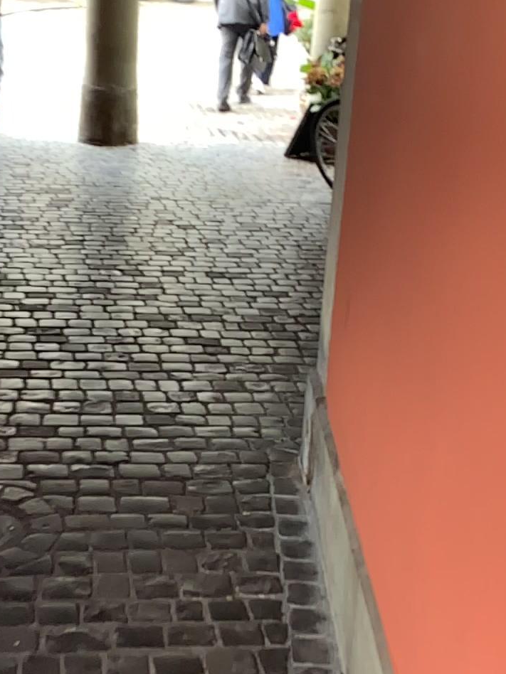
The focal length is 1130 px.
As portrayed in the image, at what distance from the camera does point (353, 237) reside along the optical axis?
7.31 feet

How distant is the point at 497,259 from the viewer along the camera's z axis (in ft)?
4.56

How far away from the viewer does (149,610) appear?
244 cm

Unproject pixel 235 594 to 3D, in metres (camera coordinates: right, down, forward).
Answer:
(-0.04, 0.57, 2.53)

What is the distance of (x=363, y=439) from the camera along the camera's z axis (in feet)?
6.96

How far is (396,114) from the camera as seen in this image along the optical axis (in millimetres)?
2049

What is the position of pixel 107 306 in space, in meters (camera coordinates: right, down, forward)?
(-0.58, -0.12, 4.45)

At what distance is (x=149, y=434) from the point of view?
330 cm

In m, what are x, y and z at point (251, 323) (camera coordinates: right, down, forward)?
(-0.01, -0.06, 4.39)

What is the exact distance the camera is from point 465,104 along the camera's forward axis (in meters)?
1.56

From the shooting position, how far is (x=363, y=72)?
2.17 metres

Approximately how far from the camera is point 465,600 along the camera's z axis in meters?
1.44
